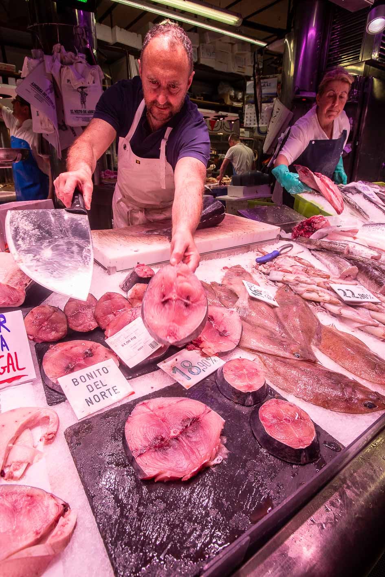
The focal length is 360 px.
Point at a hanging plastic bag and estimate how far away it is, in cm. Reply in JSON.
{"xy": [80, 91], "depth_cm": 201.6}
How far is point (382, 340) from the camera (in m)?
0.97
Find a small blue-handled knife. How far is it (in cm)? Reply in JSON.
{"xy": [273, 254], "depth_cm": 140.3}
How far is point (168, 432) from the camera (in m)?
0.71
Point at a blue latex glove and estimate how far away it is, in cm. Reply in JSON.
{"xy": [289, 180], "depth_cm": 192.5}
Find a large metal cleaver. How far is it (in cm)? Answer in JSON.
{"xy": [53, 247], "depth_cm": 86.7}
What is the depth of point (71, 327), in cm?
92.6
